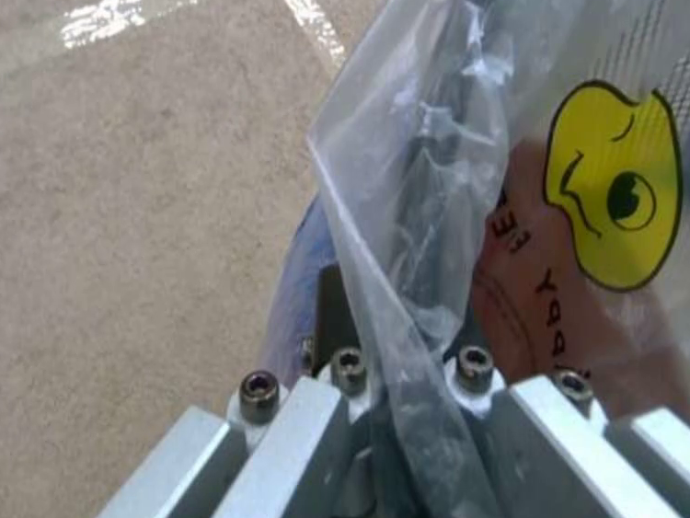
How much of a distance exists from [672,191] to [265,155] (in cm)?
43.0

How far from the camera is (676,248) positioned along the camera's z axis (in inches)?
7.13

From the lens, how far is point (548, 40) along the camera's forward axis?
13.5 centimetres

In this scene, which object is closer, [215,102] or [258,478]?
[258,478]

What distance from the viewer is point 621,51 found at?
15.8cm

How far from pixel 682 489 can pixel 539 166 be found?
12.7cm

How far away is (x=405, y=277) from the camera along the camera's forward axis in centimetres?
10.9

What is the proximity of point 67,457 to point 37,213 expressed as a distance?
0.18 meters

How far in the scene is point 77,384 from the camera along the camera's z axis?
0.41 meters

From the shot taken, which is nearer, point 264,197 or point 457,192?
point 457,192

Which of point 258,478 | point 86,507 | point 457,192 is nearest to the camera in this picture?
point 258,478

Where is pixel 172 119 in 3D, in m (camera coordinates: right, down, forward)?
(-0.200, -0.122, 0.518)

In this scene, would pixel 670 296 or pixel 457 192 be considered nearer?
pixel 457 192

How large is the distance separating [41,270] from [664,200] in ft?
1.60

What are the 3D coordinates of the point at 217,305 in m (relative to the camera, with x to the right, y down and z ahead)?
(-0.131, 0.036, 0.464)

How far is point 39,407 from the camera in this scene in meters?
0.39

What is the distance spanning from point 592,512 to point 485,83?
7.8cm

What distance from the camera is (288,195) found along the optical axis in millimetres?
525

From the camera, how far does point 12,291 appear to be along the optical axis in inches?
16.34

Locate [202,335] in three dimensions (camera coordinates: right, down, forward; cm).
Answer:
(-14.2, 5.7, 45.0)

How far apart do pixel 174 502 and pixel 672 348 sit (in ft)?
0.69

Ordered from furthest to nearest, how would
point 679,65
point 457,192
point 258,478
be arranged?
point 679,65 > point 457,192 > point 258,478

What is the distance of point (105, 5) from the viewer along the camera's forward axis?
548mm
